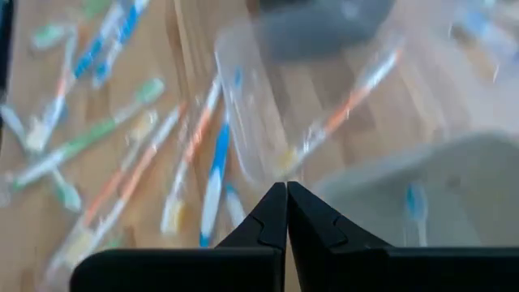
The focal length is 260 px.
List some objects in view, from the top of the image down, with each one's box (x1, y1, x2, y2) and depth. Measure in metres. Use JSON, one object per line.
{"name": "clear plastic container", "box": [216, 0, 519, 187], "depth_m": 0.279}
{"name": "green toothbrush", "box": [0, 79, 165, 206], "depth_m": 0.291}
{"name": "blue toothbrush", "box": [199, 114, 229, 247], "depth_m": 0.250}
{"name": "clear plastic container", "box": [313, 133, 519, 247], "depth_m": 0.221}
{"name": "blue toothbrush", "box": [405, 182, 428, 247], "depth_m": 0.220}
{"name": "blue toothbrush", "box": [225, 182, 246, 228], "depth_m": 0.238}

